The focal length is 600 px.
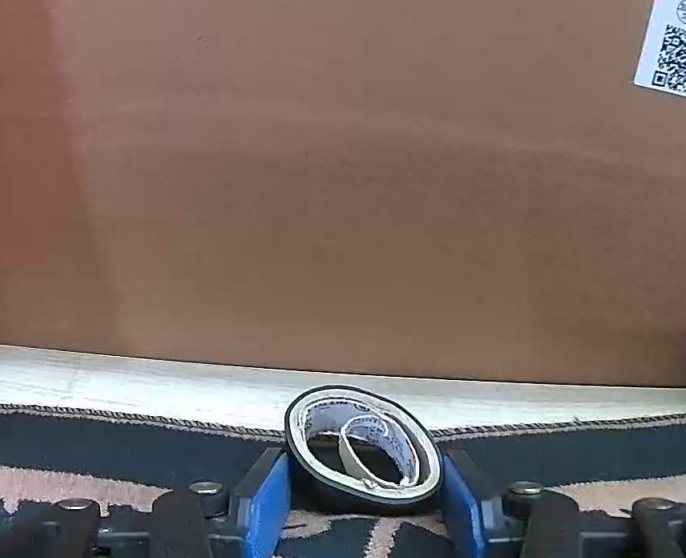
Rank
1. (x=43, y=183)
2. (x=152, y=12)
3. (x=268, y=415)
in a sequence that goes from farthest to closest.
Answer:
(x=268, y=415), (x=43, y=183), (x=152, y=12)

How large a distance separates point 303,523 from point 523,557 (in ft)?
0.270

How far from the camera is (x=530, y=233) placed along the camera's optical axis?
0.170 meters

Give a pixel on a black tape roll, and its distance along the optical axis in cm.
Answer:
(365, 450), 15.7 cm

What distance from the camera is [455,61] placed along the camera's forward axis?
14.0 cm

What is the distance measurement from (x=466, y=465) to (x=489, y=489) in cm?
1.6

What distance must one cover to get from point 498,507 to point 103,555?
2.87 inches

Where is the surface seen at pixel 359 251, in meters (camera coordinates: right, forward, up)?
(0.005, 0.173, 0.008)

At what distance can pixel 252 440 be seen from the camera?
17.2 cm

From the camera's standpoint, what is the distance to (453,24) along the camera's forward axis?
134 millimetres

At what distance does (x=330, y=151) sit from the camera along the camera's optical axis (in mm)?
154

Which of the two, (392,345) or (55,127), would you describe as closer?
(55,127)

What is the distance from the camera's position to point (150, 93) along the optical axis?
14.2 cm

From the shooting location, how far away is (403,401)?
0.195 meters

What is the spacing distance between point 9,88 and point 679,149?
0.193 metres

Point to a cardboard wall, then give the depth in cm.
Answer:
(375, 99), 14.6 cm

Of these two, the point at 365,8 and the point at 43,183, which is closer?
the point at 365,8

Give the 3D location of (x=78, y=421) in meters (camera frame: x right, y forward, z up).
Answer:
(-0.084, 0.168, -0.044)

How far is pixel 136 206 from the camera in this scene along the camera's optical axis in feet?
0.529
